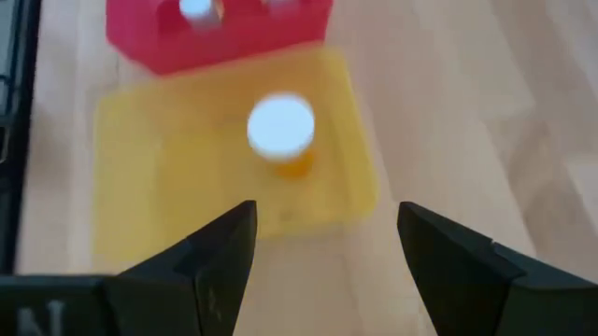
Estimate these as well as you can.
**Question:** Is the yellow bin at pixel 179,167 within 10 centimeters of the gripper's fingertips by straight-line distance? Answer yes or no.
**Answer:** no

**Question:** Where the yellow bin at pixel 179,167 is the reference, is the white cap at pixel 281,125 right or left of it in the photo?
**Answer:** right

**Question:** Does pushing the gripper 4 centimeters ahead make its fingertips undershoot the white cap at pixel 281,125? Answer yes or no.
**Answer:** yes

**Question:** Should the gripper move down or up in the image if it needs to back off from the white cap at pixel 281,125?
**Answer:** down

